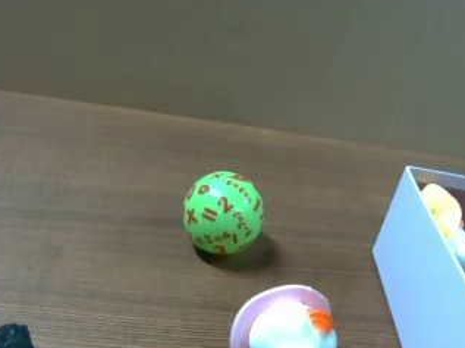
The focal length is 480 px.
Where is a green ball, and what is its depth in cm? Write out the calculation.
Location: (225, 213)
Opposite edges: (223, 172), (223, 253)
Size in pixels = 253 - 172 = 81 px
Physical size ≈ 6.2 cm
Distance from the camera = focal length × physical size / size in pixels = 480 × 6.2 / 81 = 36.7 cm
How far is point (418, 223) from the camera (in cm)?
35.2
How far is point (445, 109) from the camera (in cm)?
63.6
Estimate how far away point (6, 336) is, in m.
0.086
